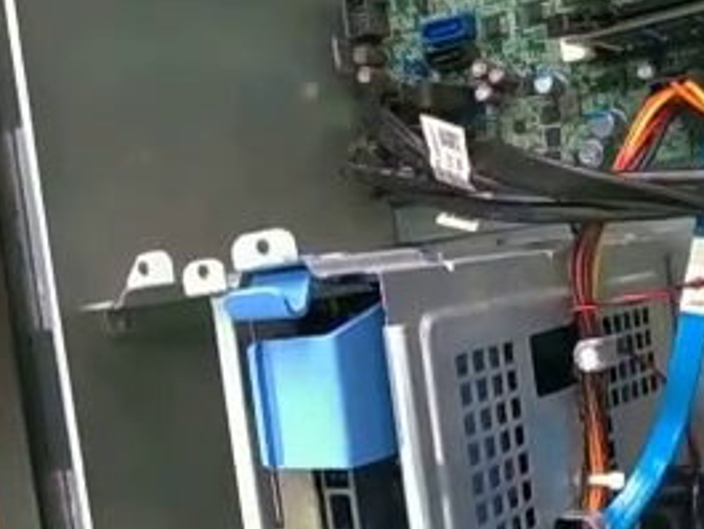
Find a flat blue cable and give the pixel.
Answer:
[686,362]

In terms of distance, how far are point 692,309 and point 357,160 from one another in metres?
0.132

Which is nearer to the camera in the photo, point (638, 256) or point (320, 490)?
point (320, 490)

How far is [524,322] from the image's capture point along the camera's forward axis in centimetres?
24.7

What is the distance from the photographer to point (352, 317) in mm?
214

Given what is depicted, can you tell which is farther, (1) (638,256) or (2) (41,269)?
(1) (638,256)

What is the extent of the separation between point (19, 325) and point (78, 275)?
0.017 m

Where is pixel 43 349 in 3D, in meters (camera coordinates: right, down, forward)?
(-0.067, 0.019, 0.243)

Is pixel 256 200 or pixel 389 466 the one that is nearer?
pixel 389 466

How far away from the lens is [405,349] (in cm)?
20.8

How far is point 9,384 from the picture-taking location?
0.798 feet

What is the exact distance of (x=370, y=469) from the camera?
21.2 centimetres

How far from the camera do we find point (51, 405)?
24.3 centimetres

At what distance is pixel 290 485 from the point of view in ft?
0.720

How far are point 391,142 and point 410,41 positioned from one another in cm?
7.7

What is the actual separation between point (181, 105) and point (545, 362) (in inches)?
4.75

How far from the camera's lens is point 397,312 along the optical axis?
8.32 inches

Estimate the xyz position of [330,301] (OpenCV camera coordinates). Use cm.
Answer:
(-0.4, 0.8, 21.5)
